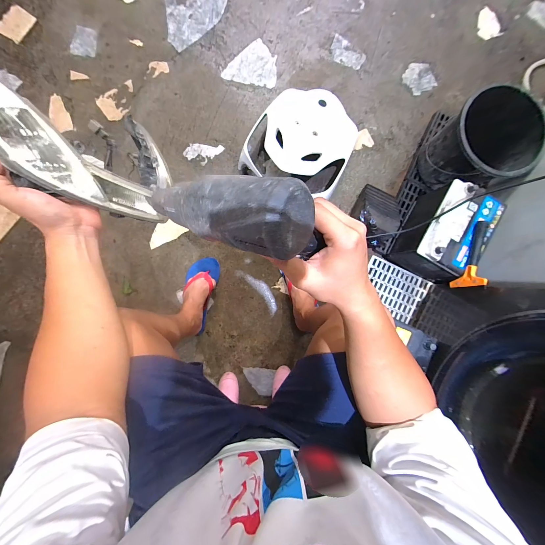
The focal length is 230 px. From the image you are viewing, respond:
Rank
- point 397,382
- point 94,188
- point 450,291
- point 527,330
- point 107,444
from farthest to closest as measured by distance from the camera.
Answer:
point 450,291
point 527,330
point 94,188
point 397,382
point 107,444

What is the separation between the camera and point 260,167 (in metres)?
0.870

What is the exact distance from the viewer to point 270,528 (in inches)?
8.68

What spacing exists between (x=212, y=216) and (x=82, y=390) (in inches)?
10.41

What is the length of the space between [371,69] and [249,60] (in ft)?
1.511

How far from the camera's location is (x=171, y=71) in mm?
838

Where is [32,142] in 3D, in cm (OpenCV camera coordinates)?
(-32.7, -17.7, 31.2)

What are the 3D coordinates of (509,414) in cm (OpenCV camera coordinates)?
(52.4, 31.2, 50.5)

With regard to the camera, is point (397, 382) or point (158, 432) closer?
point (397, 382)

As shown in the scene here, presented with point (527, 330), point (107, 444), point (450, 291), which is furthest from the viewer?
point (450, 291)

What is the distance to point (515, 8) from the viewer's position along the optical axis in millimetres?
885

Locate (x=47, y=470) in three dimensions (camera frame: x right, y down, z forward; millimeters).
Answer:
(-201, 177, 204)

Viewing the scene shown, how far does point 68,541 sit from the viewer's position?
0.175 metres

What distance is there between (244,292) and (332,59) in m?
0.942

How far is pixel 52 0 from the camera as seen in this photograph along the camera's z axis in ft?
2.714

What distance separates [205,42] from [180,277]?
87.3 cm

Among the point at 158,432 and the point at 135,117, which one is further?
the point at 135,117

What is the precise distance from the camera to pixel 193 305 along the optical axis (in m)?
0.751

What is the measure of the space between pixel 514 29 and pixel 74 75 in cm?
165.7

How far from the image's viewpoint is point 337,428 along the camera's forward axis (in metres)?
0.382

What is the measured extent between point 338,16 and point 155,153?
0.943m

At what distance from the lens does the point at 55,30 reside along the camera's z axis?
827mm

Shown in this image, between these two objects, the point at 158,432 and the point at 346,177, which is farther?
the point at 346,177
